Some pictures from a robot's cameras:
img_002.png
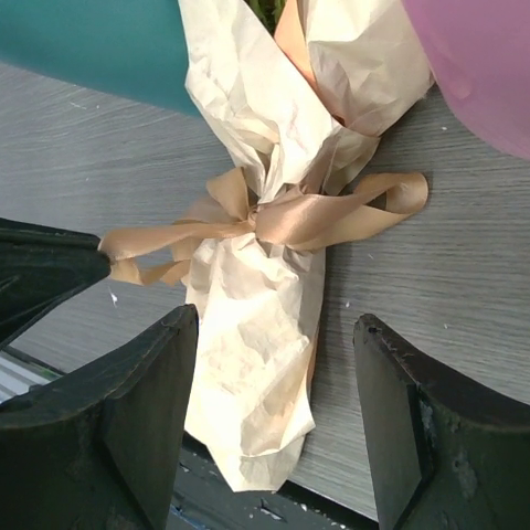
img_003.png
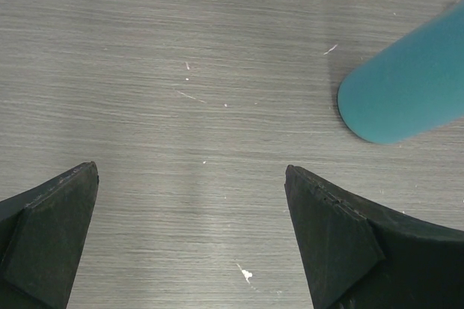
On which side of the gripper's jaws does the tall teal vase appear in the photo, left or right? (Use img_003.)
Right
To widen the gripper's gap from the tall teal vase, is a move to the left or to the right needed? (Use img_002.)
Right
